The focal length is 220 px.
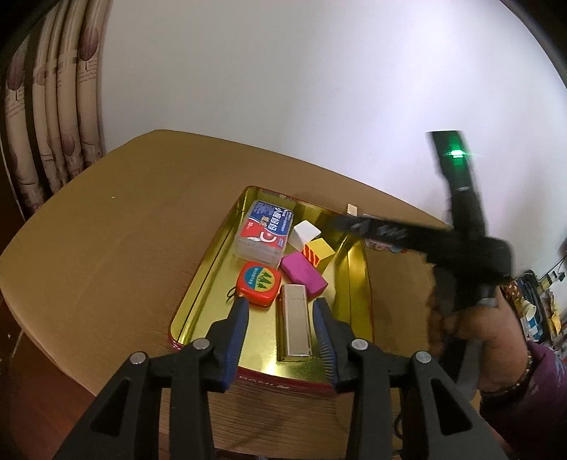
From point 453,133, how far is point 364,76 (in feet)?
1.38

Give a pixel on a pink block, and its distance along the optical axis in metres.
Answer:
(303, 277), 0.254 metres

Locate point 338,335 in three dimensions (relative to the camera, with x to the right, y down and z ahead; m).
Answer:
(0.027, 0.044, 0.092)

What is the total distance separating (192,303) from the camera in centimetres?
20.6

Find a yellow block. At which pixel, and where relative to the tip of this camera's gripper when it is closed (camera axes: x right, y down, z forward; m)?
[321, 252], offset (0.052, -0.020, 0.139)

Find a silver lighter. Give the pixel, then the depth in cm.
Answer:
[295,324], 20.8 cm

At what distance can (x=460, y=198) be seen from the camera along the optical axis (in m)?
0.10

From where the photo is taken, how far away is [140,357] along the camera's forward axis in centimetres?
6.1

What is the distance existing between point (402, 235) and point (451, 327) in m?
0.09

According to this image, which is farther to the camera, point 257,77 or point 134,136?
point 134,136

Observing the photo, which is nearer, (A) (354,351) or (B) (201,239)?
(A) (354,351)

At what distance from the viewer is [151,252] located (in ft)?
0.82

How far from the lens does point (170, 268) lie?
0.24 metres

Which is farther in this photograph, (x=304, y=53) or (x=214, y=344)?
(x=304, y=53)

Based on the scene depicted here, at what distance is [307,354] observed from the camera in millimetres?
187

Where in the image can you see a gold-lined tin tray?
(198,293)

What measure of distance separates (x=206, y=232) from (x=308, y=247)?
0.470ft

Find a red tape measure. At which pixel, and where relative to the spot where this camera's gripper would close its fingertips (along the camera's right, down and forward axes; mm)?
[258,282], offset (-23, 9, 99)

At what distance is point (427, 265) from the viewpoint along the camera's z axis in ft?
1.24

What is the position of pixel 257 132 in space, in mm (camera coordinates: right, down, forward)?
(-60, -286, 528)

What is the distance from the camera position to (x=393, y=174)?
0.53 meters

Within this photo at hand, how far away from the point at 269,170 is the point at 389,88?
36.4cm

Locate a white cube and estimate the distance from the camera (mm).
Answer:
[305, 233], 290 mm
